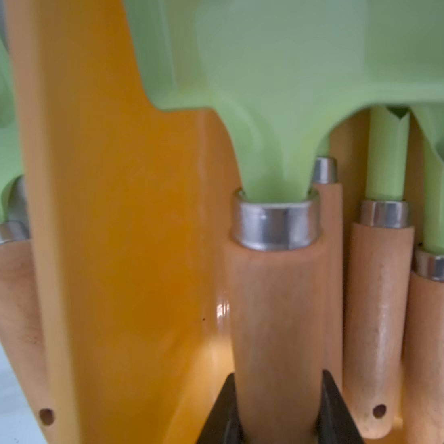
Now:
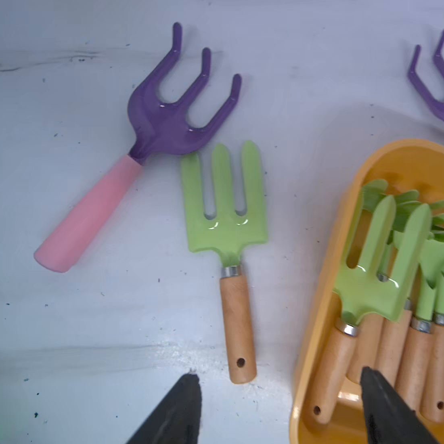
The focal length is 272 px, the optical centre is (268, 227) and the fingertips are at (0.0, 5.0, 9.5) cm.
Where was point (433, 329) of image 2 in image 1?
out of view
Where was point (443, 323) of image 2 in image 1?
out of view
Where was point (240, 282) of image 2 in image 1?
out of view
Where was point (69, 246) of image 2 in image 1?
out of view
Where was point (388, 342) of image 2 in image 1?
[369, 310]
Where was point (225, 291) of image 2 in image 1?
out of view
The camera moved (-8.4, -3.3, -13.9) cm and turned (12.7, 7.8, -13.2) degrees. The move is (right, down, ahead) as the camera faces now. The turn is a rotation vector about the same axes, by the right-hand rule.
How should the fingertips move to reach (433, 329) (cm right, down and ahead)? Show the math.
In image 1: out of view, so can't triangulate
Depth by eye: about 23.1 cm
Right of the camera: about 14.0 cm
Down from the camera: about 8.2 cm
Offset = (right, down, depth) - fingertips = (14.0, 8.2, 23.1) - (0.0, 5.0, 9.5) = (14.0, 3.2, 13.6) cm
If I closed now, would that point be between the fingertips? no
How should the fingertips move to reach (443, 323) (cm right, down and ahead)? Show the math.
In image 1: out of view, so can't triangulate
Depth by eye: about 23.3 cm
Right of the camera: about 15.0 cm
Down from the camera: about 7.8 cm
Offset = (right, down, depth) - fingertips = (15.0, 7.8, 23.3) - (0.0, 5.0, 9.5) = (15.0, 2.8, 13.8) cm
If I closed now, would that point be between the fingertips? no
